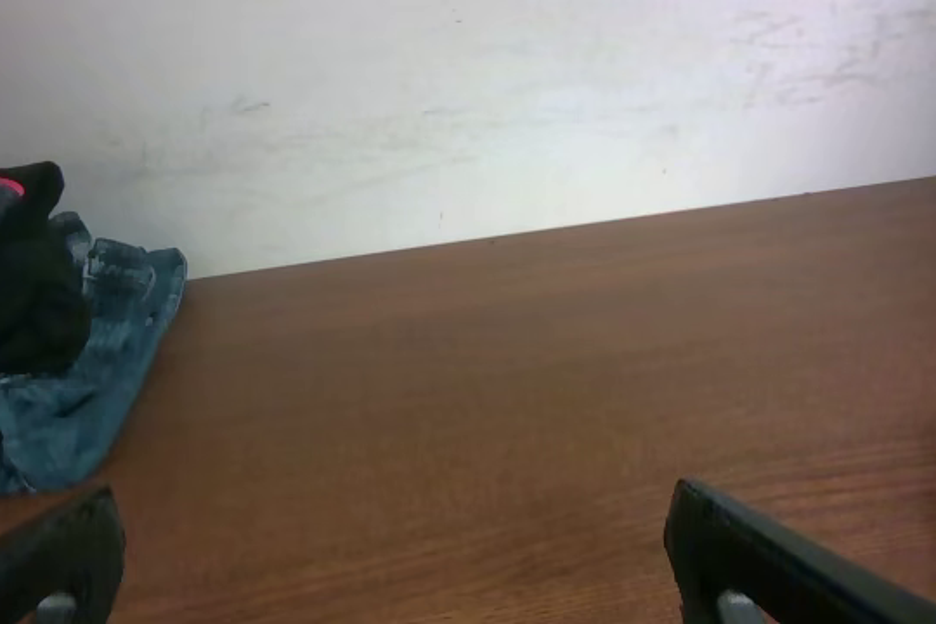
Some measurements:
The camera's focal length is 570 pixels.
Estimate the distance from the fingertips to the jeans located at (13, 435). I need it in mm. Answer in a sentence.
The gap is 329 millimetres.
